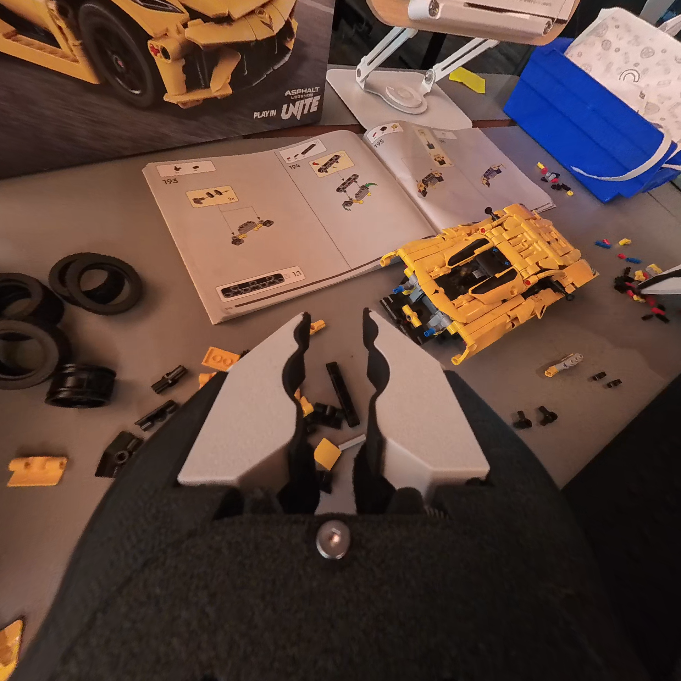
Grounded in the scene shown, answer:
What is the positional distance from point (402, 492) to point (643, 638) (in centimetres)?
27.4

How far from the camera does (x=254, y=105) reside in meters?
0.319

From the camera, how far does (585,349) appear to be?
1.068 feet

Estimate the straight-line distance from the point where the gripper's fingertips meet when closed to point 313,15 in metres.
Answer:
0.343

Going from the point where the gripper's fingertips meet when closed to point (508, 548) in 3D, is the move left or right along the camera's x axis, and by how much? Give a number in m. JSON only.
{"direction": "right", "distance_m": 0.030}

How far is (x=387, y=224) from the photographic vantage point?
1.038 feet

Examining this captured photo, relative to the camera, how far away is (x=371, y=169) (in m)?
0.344

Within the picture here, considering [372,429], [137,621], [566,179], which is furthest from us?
[566,179]

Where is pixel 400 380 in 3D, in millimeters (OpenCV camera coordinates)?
(19, 13, 90)

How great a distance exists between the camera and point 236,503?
0.062m

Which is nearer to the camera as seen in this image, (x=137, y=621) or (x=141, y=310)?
(x=137, y=621)

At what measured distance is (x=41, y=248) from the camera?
0.228 meters

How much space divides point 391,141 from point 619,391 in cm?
39.8

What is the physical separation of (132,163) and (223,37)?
0.143 meters

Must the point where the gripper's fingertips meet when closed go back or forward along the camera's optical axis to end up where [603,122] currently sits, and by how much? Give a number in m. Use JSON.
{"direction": "forward", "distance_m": 0.289}

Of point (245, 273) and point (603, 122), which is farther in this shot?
point (603, 122)

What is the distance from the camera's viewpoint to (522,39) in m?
0.372

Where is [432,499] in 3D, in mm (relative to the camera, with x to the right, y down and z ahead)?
(20, 35, 64)

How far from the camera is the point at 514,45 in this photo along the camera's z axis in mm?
2704

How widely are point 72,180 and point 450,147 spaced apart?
47.2 centimetres

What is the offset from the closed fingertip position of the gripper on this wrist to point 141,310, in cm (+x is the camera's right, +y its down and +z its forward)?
(-15.8, -1.0, 7.4)

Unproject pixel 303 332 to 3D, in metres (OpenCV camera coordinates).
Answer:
(-0.016, -0.003, 0.123)

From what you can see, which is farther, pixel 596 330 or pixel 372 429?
pixel 596 330

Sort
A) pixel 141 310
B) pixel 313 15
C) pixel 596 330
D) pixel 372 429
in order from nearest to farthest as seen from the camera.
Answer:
pixel 372 429, pixel 141 310, pixel 313 15, pixel 596 330

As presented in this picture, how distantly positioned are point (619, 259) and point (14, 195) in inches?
28.09

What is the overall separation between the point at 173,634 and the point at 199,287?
0.789ft

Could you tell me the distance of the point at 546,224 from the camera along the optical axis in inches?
13.61
